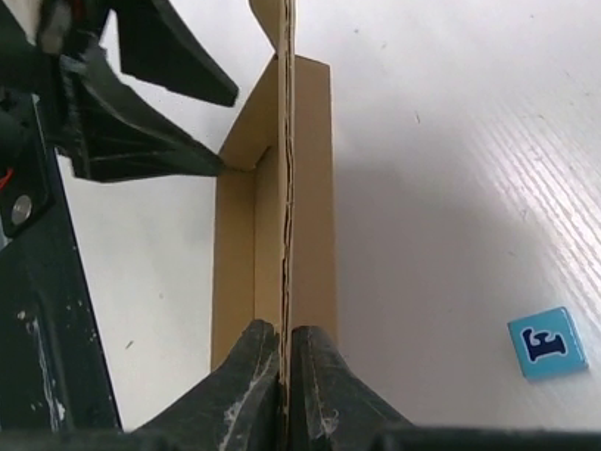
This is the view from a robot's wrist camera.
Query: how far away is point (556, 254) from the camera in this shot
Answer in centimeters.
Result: 30 cm from the camera.
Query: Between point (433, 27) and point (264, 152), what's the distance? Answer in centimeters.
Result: roughly 14 cm
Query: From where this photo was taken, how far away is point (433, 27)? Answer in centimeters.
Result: 38 cm.
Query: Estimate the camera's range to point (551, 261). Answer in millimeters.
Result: The camera is 304 mm from point (551, 261).
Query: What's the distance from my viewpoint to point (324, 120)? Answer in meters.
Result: Its depth is about 0.28 m.
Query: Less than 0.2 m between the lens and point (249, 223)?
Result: no
